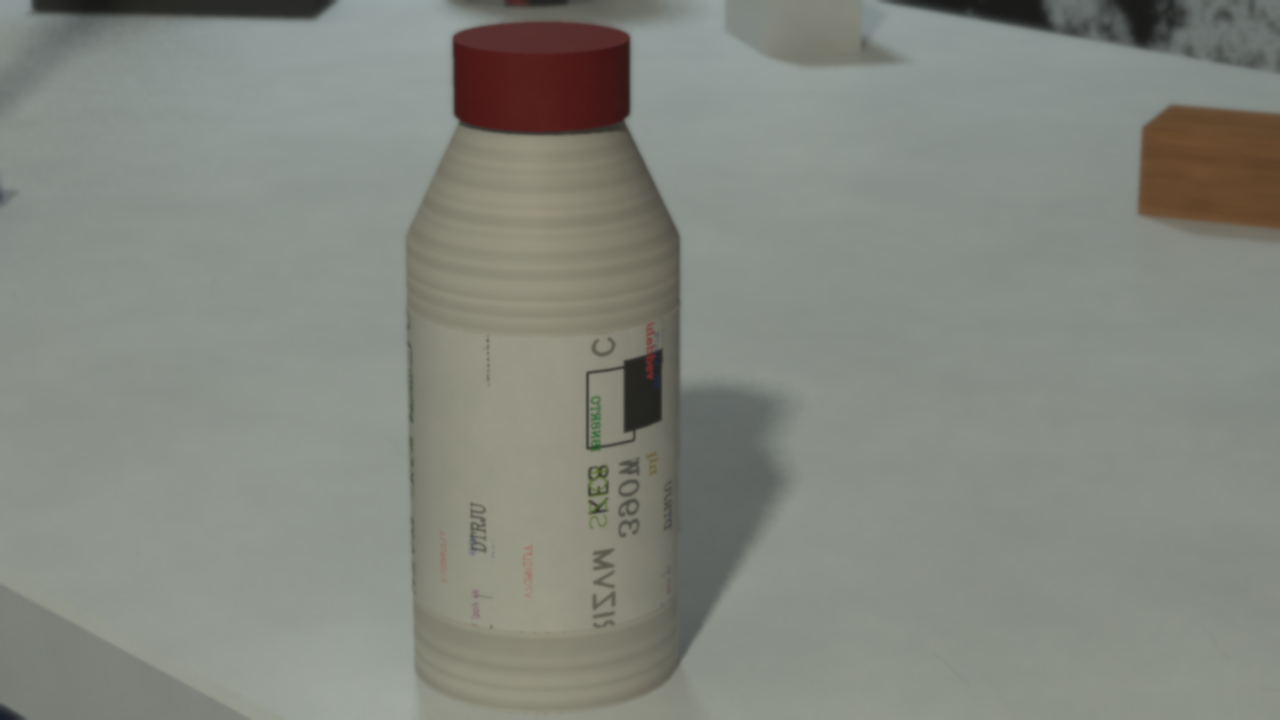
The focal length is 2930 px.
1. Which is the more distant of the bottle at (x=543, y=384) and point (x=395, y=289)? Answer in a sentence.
Point (x=395, y=289) is more distant.
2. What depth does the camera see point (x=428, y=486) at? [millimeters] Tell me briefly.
Estimated at 499 mm.
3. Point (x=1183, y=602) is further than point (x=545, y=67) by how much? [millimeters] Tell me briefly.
74 mm.
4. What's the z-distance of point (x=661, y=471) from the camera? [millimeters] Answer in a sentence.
It's 500 mm away.
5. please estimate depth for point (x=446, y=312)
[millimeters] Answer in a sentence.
The camera is 486 mm from point (x=446, y=312).
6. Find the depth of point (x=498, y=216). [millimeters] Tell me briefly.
480 mm from the camera.
